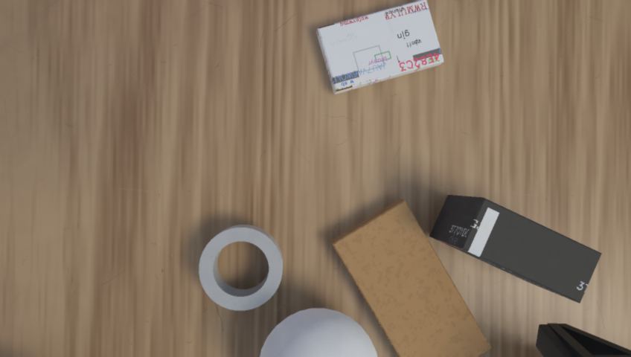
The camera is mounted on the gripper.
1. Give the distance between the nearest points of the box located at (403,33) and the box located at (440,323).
3 inches.
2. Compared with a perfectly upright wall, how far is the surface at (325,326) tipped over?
27 degrees.
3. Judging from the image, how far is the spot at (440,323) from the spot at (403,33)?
7 inches.
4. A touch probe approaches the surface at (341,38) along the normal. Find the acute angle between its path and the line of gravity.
0 degrees.
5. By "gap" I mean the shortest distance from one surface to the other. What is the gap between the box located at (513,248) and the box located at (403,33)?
3 inches.
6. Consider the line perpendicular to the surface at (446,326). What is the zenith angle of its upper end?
0 degrees.
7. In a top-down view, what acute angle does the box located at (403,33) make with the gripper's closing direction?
17 degrees.
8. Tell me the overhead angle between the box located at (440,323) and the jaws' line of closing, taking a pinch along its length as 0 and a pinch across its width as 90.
59 degrees.
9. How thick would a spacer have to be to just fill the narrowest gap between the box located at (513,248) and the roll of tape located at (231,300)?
4 inches.
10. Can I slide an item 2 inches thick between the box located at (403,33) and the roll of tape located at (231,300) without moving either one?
Yes.
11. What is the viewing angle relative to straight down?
4 degrees.
